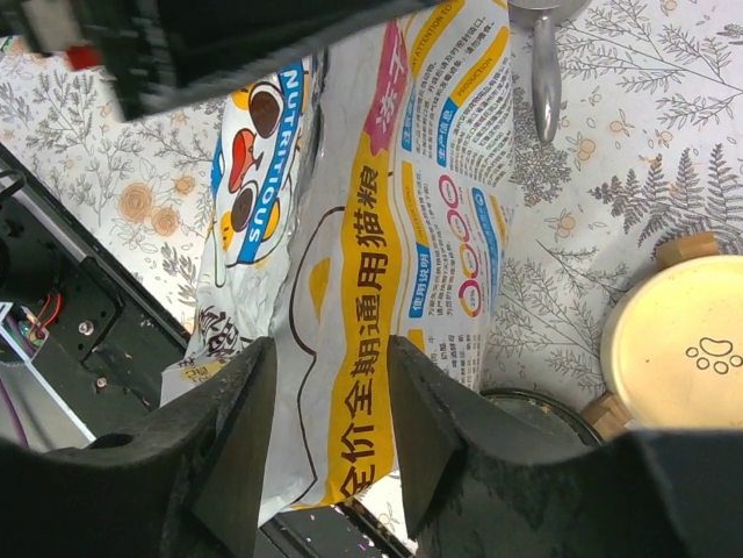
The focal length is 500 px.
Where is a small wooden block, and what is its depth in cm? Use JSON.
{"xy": [692, 247], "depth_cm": 31.0}
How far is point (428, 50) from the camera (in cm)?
24.2
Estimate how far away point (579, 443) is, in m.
0.331
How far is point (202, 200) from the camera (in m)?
0.468
